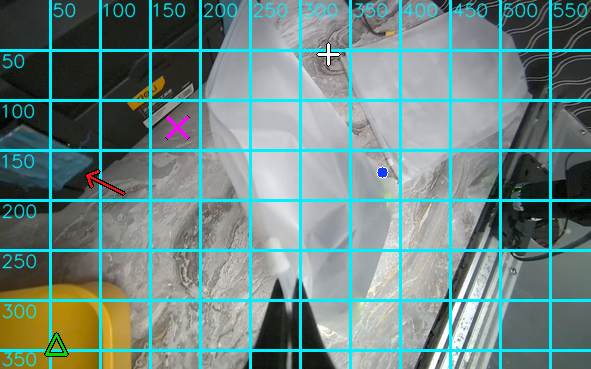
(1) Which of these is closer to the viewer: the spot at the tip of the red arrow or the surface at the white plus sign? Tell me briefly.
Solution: the spot at the tip of the red arrow
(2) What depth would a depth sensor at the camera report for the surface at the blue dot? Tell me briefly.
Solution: Estimated at 14.3 inches.
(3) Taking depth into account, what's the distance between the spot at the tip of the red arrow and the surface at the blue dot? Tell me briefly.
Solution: Around 16.8 inches.
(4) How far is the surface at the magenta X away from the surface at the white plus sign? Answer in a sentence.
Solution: I get 11.8 inches.
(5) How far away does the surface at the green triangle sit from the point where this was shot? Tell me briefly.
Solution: Roughly 9.4 inches.
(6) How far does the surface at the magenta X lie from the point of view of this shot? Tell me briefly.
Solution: About 12.3 inches from the camera.
